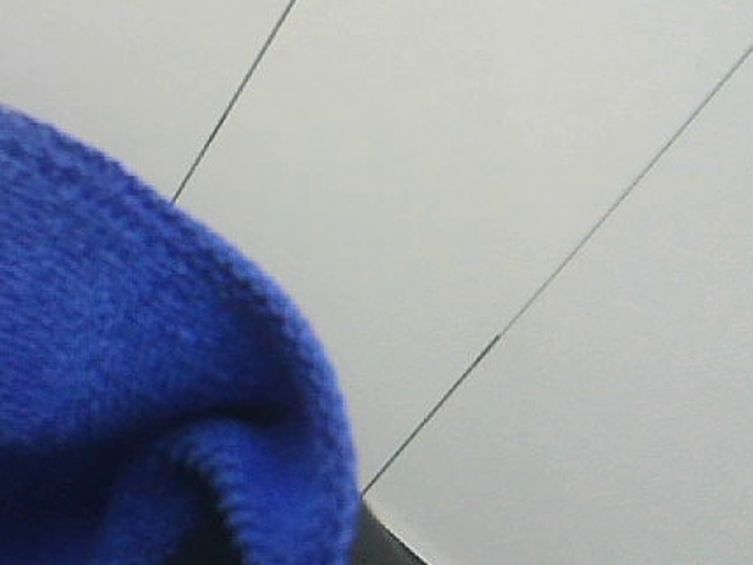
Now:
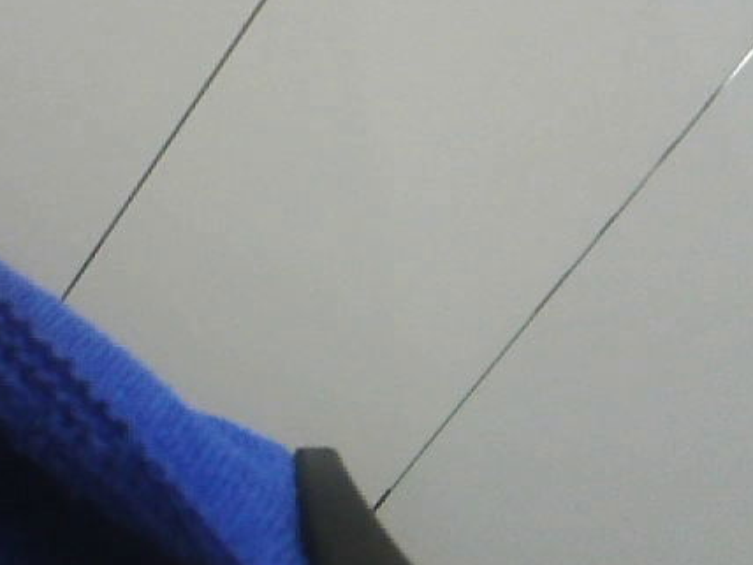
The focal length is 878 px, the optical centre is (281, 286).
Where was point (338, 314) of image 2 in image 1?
[457, 173]
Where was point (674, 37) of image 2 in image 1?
out of view
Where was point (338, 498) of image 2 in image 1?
on the gripper
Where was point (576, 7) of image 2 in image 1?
out of view
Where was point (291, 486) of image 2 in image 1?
on the gripper
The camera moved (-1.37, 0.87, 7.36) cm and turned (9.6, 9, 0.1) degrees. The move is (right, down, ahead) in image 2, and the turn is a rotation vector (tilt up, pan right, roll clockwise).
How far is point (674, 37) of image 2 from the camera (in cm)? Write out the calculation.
In image 1: out of view, so can't triangulate
Estimated depth ≈ 60.1 cm
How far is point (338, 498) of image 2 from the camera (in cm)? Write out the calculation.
In image 1: it moves with the camera, so can't triangulate
Estimated depth ≈ 10.1 cm
